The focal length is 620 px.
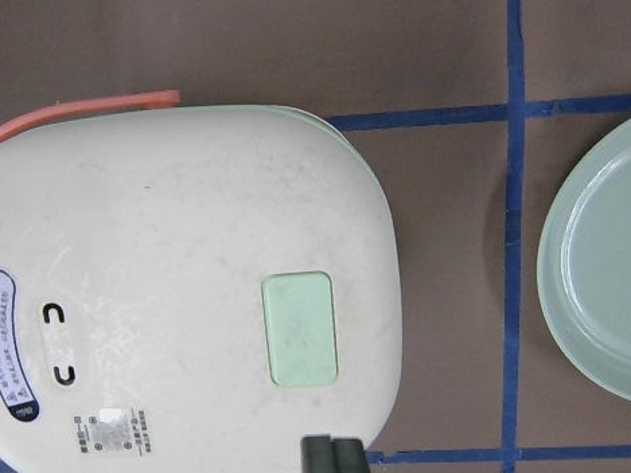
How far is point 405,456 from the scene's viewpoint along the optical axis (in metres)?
0.449

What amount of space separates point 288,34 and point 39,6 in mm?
157

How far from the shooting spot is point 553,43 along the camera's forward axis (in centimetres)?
38.1

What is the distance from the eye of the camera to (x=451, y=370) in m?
0.433

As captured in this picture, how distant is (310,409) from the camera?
0.241m

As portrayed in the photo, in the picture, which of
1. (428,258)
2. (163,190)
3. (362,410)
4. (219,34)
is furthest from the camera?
(428,258)

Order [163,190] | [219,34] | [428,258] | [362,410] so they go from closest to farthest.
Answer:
[163,190], [362,410], [219,34], [428,258]

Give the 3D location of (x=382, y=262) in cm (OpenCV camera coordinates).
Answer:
(2.5, 1.0, 23.3)

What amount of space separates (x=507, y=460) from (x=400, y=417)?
0.274ft

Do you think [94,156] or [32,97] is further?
[32,97]

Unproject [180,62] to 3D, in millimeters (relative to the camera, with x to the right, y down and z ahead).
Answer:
(-85, -110, 390)

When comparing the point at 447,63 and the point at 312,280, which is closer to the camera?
the point at 312,280

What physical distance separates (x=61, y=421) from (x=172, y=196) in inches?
4.07

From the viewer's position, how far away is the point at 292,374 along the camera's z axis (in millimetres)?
237

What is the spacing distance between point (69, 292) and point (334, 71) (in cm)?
22.6

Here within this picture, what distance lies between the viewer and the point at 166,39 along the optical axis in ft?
1.268

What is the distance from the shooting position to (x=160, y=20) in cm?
38.4

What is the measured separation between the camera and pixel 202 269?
228 mm

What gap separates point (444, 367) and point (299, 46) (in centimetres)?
23.5

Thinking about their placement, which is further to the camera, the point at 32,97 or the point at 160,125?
the point at 32,97

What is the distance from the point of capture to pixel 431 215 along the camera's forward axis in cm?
40.8

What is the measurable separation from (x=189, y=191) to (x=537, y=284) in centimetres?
27.6

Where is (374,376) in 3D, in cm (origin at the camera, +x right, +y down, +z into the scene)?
(2.3, 5.5, 24.2)
